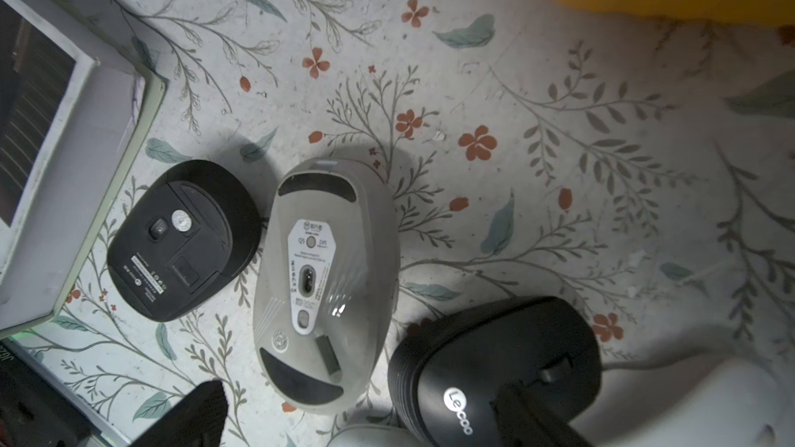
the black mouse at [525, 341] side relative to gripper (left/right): right
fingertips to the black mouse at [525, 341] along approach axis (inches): 1.4
